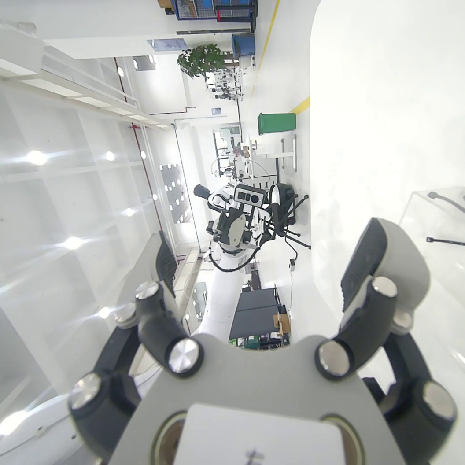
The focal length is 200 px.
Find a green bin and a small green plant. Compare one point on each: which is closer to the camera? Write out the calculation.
Green bin: at (274, 121), depth ≈ 240.8 cm
Small green plant: at (200, 60), depth ≈ 441.1 cm
Compare the depths: 240.8 < 441.1
Closer to the camera: green bin
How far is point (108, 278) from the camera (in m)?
5.077
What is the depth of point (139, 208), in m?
6.412
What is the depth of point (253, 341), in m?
4.447
